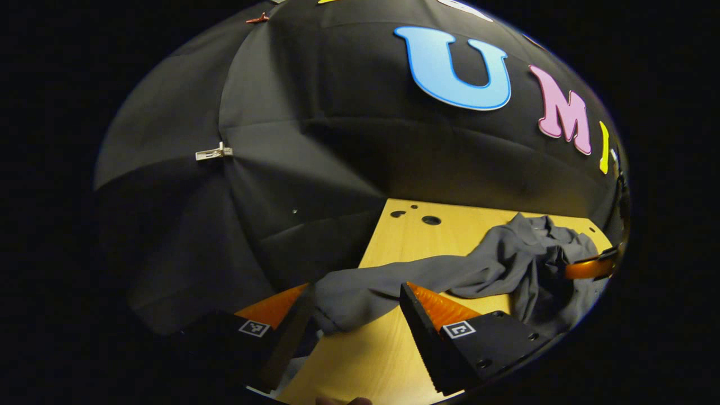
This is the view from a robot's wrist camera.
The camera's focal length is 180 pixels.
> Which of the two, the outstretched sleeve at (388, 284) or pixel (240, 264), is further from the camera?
pixel (240, 264)
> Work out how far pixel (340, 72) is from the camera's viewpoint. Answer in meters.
0.343
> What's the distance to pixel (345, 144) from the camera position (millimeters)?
473
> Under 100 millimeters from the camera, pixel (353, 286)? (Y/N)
N.
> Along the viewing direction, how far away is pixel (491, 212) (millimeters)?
480
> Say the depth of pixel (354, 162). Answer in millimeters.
512
